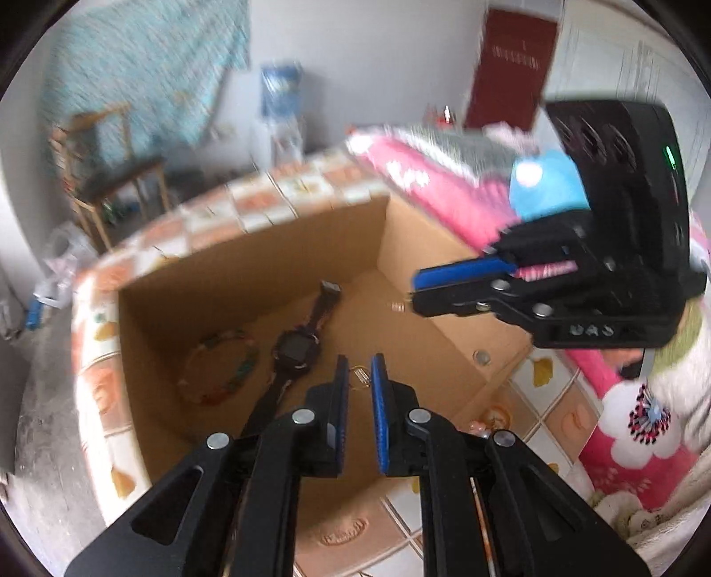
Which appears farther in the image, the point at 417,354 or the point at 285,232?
the point at 417,354

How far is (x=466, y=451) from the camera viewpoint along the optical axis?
0.063 m

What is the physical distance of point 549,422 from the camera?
0.761ft

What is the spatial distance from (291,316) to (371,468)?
0.180 metres

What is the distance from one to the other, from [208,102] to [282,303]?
1635 mm

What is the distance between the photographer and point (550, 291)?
9.4 centimetres

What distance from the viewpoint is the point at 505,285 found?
11.1 cm

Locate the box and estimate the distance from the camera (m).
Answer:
(249, 266), 0.236 m

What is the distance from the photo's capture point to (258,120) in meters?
1.369

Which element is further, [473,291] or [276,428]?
[473,291]

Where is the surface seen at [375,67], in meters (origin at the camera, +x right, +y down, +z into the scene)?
(0.158, -1.804, 1.553)

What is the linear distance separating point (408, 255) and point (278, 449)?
0.267 meters

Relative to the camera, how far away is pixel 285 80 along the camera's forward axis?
114.5cm

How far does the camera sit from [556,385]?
26.3 cm

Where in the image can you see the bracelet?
(220, 371)

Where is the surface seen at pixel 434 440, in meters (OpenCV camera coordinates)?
(0.021, 0.037, 0.062)

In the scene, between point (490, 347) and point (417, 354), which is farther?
point (417, 354)

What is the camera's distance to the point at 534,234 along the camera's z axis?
0.130 m

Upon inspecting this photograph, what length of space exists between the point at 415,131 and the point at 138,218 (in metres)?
1.509
